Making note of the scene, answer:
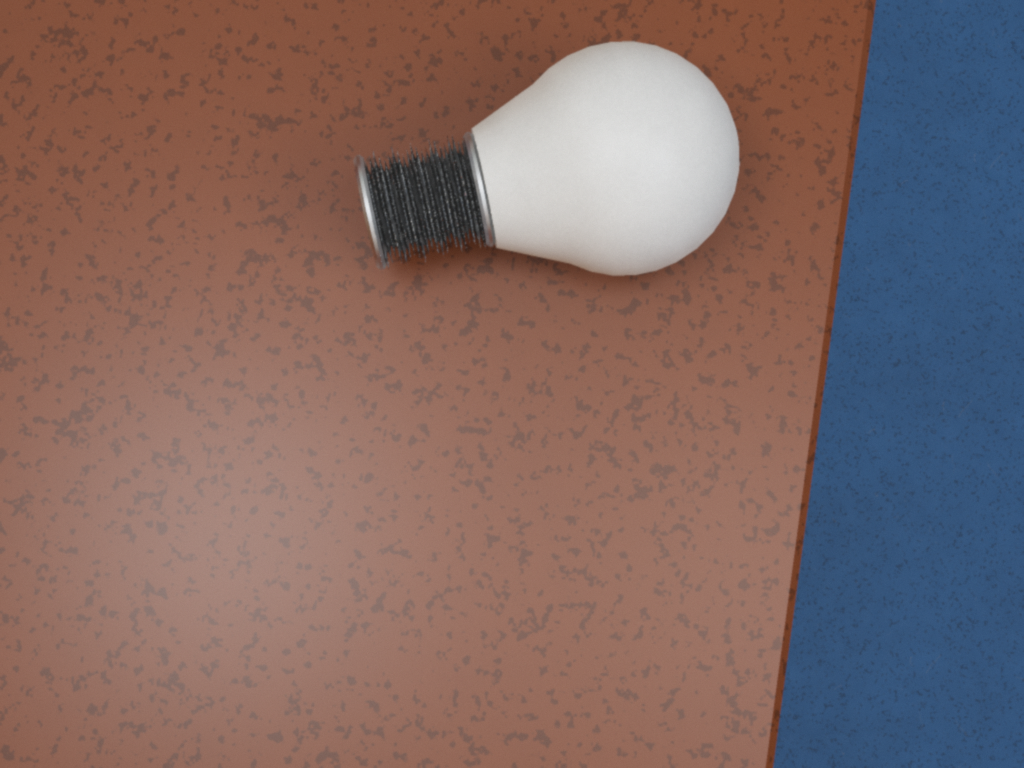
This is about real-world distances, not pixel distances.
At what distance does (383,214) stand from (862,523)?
0.909m

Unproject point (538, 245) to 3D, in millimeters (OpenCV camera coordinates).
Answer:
(6, -29, 387)

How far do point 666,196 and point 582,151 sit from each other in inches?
0.76

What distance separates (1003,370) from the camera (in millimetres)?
1259

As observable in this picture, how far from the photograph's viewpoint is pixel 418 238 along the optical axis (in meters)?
0.391

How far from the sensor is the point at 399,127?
42.1 centimetres

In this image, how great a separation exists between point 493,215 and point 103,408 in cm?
10.2

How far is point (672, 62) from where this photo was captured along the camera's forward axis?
1.253 ft

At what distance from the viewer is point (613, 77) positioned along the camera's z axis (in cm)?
37.5

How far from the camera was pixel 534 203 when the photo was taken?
379mm

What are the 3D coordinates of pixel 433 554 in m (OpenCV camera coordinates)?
(-0.018, 0.038, 0.411)

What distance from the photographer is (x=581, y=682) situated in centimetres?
40.8

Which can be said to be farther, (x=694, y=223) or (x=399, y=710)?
(x=399, y=710)

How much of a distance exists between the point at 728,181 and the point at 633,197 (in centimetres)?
2.4

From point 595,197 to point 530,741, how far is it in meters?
0.122

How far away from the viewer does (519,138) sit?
1.245 ft

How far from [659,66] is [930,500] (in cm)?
91.8

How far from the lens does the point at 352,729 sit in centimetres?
40.7

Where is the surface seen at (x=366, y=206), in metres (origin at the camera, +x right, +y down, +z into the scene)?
(-0.030, -0.037, 0.381)

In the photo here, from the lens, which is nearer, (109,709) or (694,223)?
(694,223)
